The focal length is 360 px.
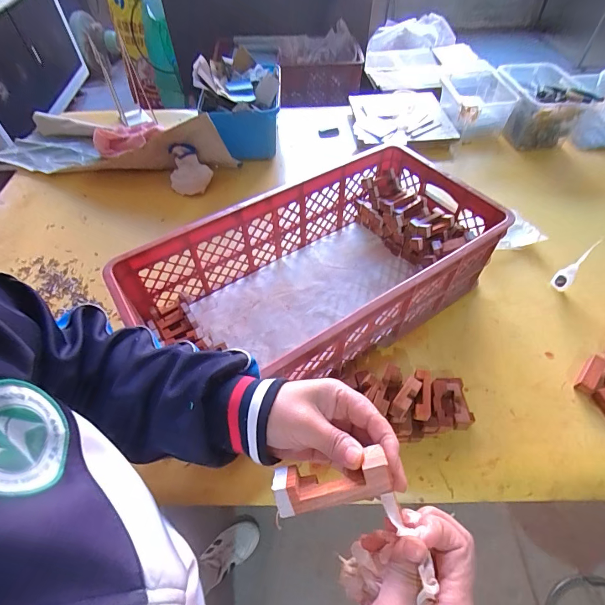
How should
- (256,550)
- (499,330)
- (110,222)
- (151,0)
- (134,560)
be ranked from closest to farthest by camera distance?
(134,560) → (499,330) → (110,222) → (256,550) → (151,0)

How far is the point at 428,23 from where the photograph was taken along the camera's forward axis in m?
1.923

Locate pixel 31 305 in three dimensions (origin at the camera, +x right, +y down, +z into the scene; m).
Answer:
(-0.225, 0.002, 0.295)

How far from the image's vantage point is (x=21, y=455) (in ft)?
0.614

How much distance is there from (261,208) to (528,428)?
590mm

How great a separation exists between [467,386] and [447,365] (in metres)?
0.047

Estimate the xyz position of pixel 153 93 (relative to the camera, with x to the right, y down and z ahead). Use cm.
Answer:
(-83.8, -118.1, 200.8)

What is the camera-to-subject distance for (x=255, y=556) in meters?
1.047

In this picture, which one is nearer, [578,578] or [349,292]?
[349,292]

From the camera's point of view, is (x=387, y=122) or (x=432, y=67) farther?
(x=432, y=67)

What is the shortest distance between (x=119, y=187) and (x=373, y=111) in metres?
0.796

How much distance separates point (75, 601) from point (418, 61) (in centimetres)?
218.4

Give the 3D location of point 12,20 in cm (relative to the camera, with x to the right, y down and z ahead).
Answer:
(-151.0, -147.0, 185.2)

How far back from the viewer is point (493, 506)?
3.448ft

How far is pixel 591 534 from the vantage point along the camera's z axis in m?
1.031

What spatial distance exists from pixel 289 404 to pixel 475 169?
1023 millimetres

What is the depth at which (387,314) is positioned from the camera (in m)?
0.590

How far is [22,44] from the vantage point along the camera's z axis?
1.898 metres

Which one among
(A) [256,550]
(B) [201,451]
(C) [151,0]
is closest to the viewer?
(B) [201,451]

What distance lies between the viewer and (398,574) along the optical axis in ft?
0.695

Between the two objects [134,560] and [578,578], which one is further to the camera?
[578,578]

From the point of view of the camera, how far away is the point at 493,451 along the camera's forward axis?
0.561m

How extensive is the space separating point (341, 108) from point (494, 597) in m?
1.512
